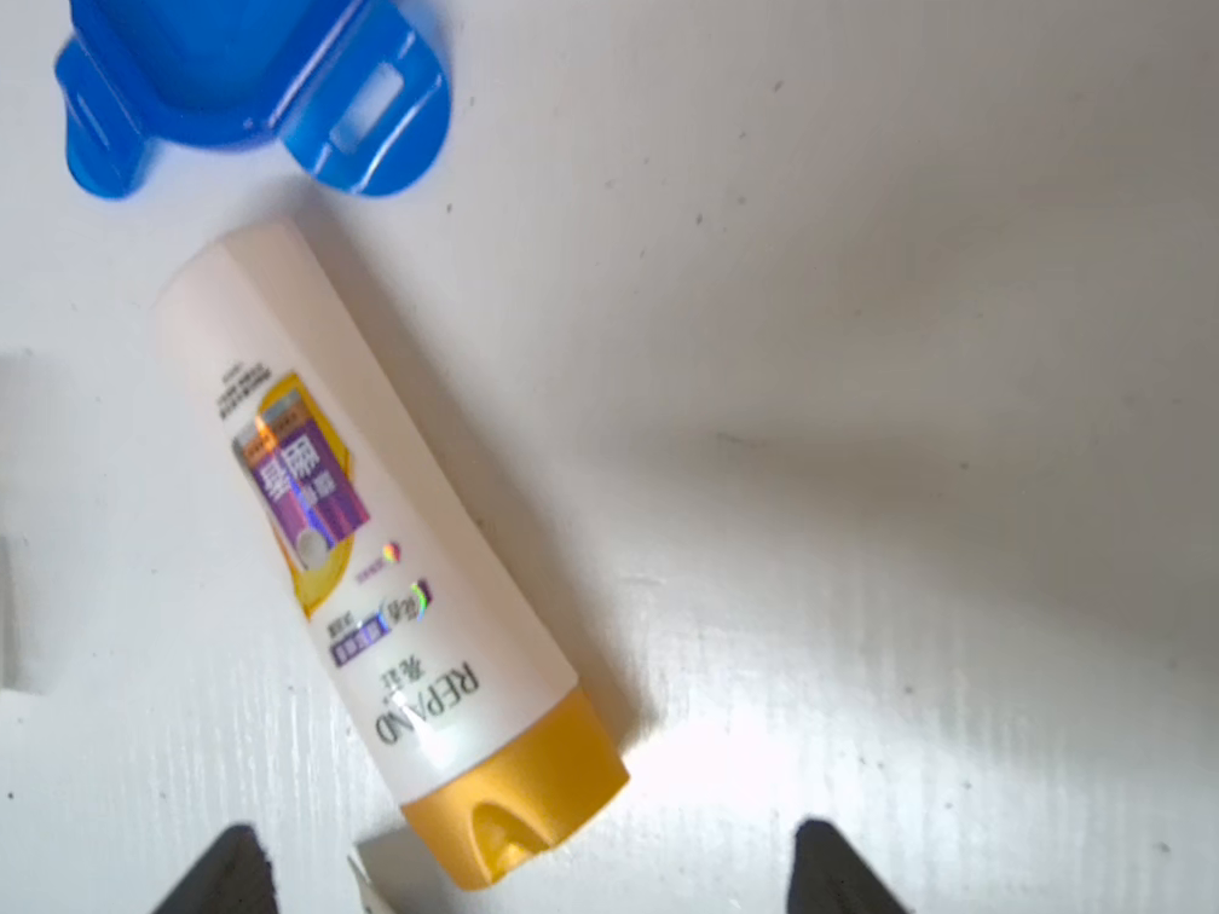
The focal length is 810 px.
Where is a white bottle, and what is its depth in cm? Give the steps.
Pixel: (458, 689)
Opposite edges: (207, 249), (549, 847)
Span in pixels = √((549 − 207)² + (847 − 249)²) = 689 px
Actual span ≈ 11.7 cm
Depth = focal length × actual span ÷ span in pixels = 810 × 11.7 ÷ 689 = 13.8 cm
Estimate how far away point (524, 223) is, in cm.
14.8
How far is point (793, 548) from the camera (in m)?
0.137
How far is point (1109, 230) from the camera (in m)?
0.115
